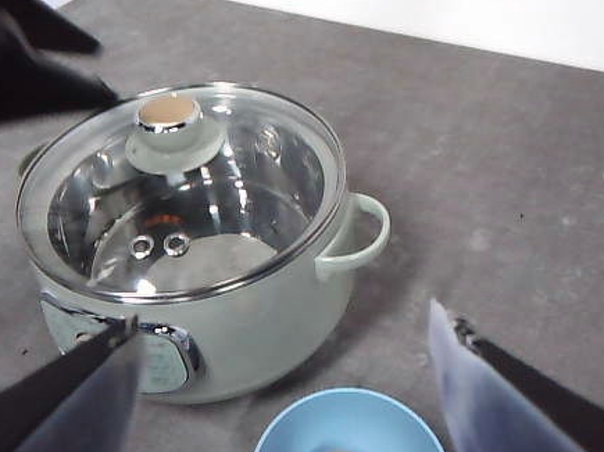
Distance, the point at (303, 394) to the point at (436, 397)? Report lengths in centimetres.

It's about 9.9 centimetres.

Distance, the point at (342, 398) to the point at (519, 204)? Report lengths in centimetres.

It's about 29.7 centimetres.

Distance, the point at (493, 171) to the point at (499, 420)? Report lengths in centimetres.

It's about 57.4 centimetres.

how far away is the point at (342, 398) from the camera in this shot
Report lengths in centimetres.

Somewhere near 41.5 centimetres.

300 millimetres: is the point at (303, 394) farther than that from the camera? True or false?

true

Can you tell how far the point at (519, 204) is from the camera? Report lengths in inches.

That's 23.9 inches.

